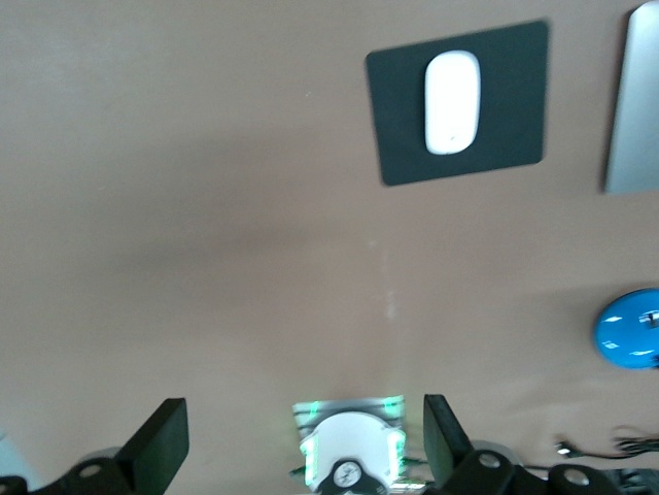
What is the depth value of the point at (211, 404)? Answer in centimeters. about 72.3 cm
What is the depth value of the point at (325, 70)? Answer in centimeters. about 46.4 cm
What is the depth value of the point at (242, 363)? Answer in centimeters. about 67.5 cm
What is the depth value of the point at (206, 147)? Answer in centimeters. about 50.9 cm
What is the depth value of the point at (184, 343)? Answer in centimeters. about 65.8 cm
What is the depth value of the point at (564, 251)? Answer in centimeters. about 56.1 cm
